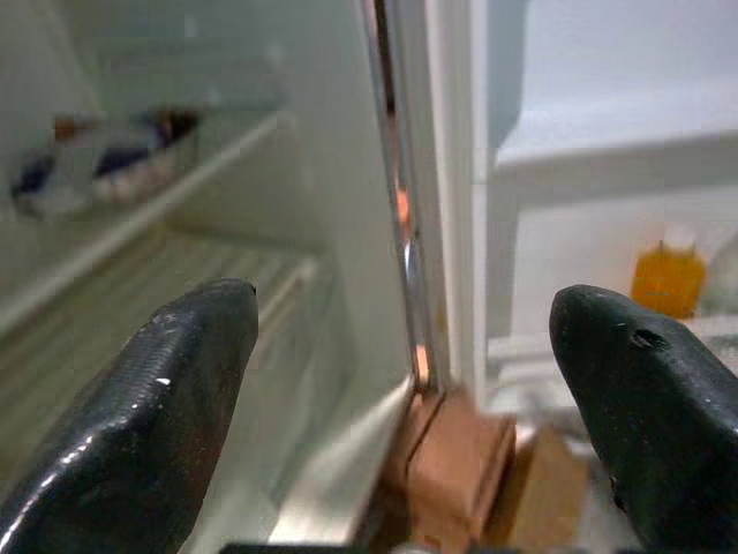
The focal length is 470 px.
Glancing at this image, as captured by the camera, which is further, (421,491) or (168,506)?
(421,491)

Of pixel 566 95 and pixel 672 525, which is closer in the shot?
pixel 672 525

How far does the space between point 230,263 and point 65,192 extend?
25.0cm

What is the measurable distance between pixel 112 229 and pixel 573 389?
30.4cm

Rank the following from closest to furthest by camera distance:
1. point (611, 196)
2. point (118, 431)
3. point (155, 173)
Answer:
point (118, 431) → point (155, 173) → point (611, 196)

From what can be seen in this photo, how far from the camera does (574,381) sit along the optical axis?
0.306ft

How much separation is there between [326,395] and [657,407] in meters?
0.599

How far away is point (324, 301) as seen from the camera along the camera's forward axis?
58.1cm

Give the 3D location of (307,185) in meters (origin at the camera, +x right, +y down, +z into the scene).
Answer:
(-0.072, -0.102, 0.508)

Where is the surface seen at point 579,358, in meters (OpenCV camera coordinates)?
(0.040, 0.016, 0.090)

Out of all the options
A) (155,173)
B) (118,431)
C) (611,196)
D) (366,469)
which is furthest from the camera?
(366,469)

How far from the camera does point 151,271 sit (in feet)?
1.789

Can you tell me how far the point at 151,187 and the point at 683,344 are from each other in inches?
13.27

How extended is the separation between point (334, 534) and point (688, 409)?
0.542 metres

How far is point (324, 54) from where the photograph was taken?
412 mm

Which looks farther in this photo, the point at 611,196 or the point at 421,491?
the point at 421,491

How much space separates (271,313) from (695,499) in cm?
44.9

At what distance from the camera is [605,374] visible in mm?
80

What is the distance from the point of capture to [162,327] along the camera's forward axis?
0.230ft

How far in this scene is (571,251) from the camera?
1.661 ft

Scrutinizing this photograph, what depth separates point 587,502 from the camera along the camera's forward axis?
2.500 ft

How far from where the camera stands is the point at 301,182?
50.8 centimetres

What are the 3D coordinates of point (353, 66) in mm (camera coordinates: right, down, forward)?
(-18, -189, 411)
